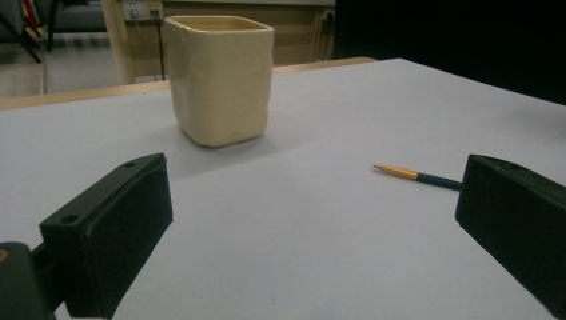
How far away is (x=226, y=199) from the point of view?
0.23 m

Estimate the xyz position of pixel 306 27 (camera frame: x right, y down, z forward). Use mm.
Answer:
(153, -874, 1897)

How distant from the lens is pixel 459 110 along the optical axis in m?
0.45

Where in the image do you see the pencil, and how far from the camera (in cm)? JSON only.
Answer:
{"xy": [413, 175], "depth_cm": 27.3}

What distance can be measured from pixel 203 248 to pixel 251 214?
1.79 inches

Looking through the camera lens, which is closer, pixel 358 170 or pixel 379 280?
pixel 379 280

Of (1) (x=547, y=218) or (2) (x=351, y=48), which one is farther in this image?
(2) (x=351, y=48)

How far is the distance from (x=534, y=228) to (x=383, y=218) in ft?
0.54

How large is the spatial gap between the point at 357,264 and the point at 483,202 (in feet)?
0.39

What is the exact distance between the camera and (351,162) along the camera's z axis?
29.6cm

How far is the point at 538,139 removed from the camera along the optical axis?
1.243ft

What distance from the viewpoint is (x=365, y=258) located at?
0.641 ft

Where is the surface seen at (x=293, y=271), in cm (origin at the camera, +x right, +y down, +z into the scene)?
(0.6, 7.0, 18.2)

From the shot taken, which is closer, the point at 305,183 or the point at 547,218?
the point at 547,218

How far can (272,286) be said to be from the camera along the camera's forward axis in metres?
0.17

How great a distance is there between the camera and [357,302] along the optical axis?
168 mm

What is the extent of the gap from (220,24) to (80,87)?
8.102ft

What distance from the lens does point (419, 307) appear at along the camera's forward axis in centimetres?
16.8
